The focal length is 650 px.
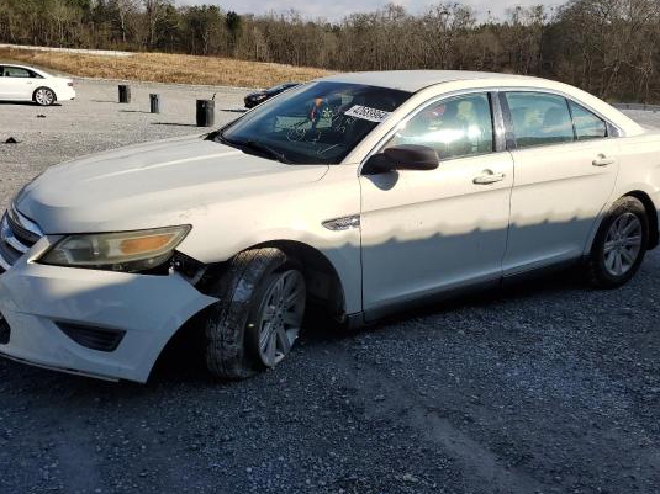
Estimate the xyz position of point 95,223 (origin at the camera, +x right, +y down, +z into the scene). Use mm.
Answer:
(-1085, -109, 3019)

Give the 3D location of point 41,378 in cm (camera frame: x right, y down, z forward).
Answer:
(-151, 69, 344)

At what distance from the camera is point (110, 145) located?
12881mm

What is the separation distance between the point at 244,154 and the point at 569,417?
235 centimetres

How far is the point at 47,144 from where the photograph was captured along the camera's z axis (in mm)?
12501

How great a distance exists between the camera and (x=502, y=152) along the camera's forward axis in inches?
168

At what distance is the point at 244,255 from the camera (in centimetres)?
331

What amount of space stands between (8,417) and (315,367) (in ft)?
5.11

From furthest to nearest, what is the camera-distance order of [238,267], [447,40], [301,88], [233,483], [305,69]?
[447,40] → [305,69] → [301,88] → [238,267] → [233,483]

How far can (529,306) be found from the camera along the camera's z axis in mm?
4838

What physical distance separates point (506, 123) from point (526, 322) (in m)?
1.39

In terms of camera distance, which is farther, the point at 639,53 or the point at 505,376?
the point at 639,53

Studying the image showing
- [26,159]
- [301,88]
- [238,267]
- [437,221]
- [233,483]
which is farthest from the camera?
[26,159]

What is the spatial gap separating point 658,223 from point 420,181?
2.69 metres

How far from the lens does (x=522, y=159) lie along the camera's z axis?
4.34m

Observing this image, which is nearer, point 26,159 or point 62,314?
point 62,314

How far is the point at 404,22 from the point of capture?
7756 centimetres

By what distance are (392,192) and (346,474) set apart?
5.31 ft

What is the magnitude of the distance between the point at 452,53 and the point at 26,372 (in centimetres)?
7618

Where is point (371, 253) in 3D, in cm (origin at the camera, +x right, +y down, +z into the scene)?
(24, 3, 372)

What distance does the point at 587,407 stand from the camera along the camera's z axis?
345 cm

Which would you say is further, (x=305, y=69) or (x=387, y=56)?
(x=387, y=56)

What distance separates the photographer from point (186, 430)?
3.06 metres
